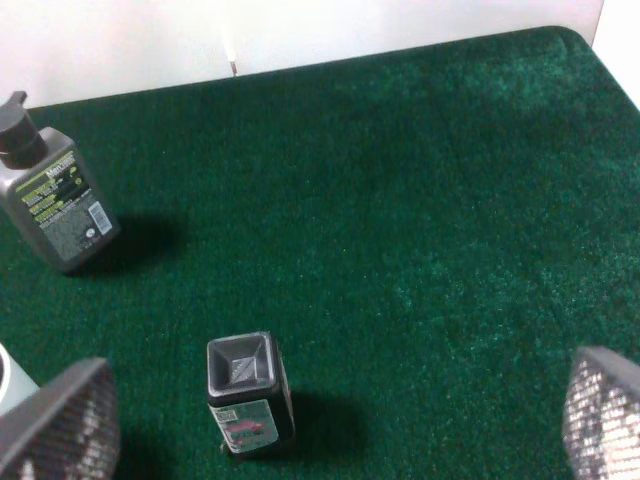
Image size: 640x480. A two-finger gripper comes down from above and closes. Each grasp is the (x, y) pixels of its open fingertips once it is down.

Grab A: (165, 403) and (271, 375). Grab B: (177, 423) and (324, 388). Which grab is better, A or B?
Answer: B

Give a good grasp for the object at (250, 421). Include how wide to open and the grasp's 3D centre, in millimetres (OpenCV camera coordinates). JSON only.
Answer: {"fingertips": [[197, 399], [303, 380]], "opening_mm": 63, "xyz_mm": [-42, 89, 362]}

